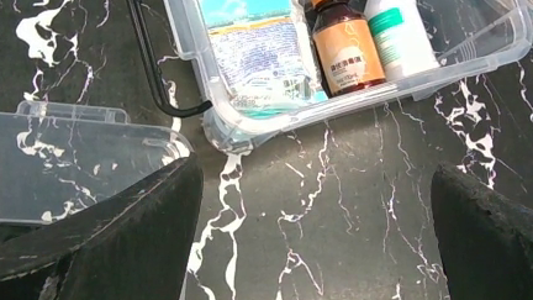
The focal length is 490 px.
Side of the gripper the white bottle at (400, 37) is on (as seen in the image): right
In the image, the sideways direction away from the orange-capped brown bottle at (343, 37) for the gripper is left.
